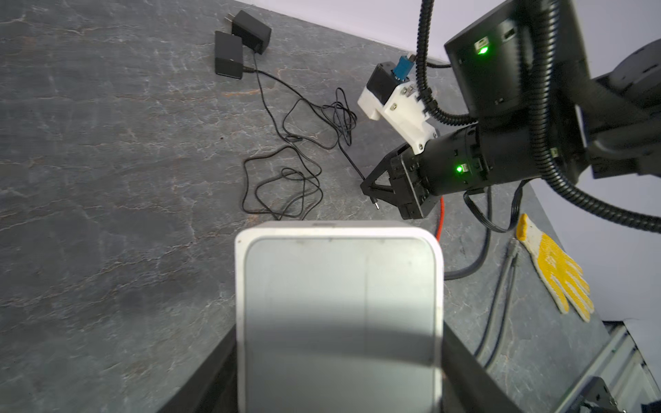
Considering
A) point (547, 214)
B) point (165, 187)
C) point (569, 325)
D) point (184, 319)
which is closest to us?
point (184, 319)

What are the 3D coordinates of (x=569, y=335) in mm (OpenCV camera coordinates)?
(441, 232, 437)

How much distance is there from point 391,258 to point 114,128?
315 millimetres

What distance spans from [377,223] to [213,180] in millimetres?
244

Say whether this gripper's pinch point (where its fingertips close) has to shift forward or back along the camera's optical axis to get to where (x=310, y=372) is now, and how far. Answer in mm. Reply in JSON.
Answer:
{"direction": "back", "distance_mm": 19}

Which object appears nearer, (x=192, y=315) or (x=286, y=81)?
(x=192, y=315)

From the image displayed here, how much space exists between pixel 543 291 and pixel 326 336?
0.566m

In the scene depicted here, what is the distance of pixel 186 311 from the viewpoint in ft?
0.703

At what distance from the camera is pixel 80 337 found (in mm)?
181

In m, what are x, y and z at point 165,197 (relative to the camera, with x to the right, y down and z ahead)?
(-0.175, -0.006, 0.241)

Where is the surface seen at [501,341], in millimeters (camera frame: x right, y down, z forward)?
(254, 197, 353)

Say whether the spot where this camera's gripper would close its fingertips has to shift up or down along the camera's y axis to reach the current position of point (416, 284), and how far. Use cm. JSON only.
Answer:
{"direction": "up", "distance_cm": 2.6}

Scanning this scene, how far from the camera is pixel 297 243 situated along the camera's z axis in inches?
2.92

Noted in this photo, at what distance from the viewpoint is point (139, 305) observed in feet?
0.664

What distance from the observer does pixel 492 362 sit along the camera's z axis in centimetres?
33.4

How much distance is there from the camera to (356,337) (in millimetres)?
76

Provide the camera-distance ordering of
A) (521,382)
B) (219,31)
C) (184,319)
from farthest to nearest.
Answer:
(521,382) > (219,31) > (184,319)

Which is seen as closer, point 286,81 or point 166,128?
point 166,128

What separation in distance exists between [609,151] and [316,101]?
33.7cm

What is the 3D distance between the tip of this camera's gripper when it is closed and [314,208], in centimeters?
22.0

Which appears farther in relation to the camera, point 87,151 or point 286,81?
point 286,81

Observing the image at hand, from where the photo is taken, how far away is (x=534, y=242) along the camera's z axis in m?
0.482

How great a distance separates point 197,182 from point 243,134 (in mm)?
85

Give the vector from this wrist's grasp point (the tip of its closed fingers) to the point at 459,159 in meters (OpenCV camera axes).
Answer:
(0.112, -0.088, 0.114)

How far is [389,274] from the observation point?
75mm

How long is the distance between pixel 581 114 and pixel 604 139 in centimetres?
2.1

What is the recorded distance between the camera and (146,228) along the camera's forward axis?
22.5 centimetres
